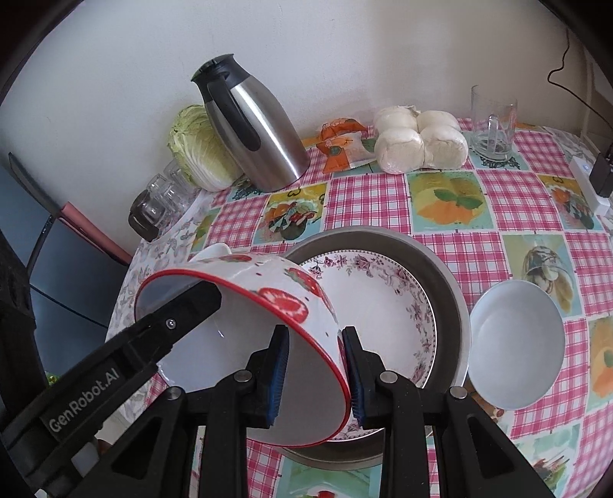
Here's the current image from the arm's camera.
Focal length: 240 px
Checking the spot at (351, 325) against the spot at (195, 285), the farther from the camera turns out to be the spot at (351, 325).
Checking the spot at (489, 125) against the spot at (151, 284), the farther from the camera turns out to be the spot at (489, 125).
Checking the spot at (348, 464) against the spot at (294, 466), the farther from the camera turns out to be the spot at (294, 466).
The depth of the spot at (481, 274) is 22 cm.
Straight-line distance, the spot at (489, 125) to the spot at (351, 325): 33 cm.
In the real scene, the spot at (481, 274) and the spot at (294, 466) are separated by 30 cm, point to point.
